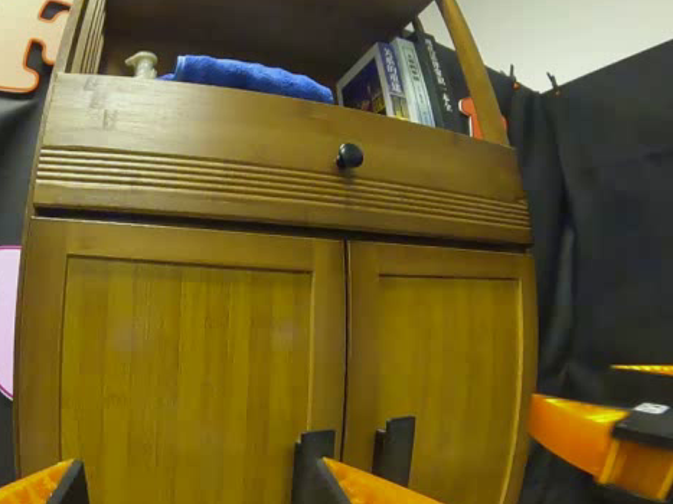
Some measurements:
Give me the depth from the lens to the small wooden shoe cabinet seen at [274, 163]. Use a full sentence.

The small wooden shoe cabinet seen at [274, 163] lies at roughly 40.4 centimetres from the camera.

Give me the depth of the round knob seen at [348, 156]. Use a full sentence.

The round knob seen at [348, 156] lies at roughly 41.5 centimetres from the camera.

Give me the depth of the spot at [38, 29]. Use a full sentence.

The spot at [38, 29] lies at roughly 62.5 centimetres from the camera.

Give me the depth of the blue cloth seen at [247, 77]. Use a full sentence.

The blue cloth seen at [247, 77] lies at roughly 43.5 centimetres from the camera.

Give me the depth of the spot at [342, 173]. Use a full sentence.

The spot at [342, 173] lies at roughly 43.6 centimetres from the camera.

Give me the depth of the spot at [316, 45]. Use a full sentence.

The spot at [316, 45] lies at roughly 82.1 centimetres from the camera.

